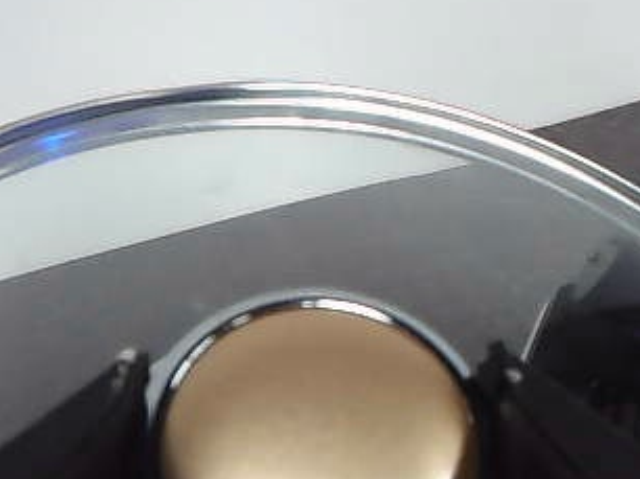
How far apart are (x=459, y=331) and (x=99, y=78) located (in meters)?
0.623

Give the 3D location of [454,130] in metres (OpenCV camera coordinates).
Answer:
(0.033, -0.027, 0.231)

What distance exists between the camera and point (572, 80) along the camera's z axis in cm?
99.9

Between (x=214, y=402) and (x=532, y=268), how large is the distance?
5.49 inches

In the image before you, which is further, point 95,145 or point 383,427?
point 95,145

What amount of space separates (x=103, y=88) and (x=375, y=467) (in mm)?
768

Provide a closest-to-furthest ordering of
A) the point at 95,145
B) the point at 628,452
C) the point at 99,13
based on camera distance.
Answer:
the point at 628,452
the point at 95,145
the point at 99,13

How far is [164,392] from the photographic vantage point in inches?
4.47

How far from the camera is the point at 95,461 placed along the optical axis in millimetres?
100

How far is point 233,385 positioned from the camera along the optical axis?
113mm

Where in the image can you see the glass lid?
[260,189]

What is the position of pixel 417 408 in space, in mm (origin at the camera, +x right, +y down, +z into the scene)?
(11, 20, 111)

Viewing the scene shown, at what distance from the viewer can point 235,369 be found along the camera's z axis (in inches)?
4.50

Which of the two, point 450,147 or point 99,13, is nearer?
point 450,147

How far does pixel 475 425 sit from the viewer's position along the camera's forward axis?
11.4 cm

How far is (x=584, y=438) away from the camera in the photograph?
0.102 metres

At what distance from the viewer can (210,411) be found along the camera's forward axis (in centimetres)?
11.1
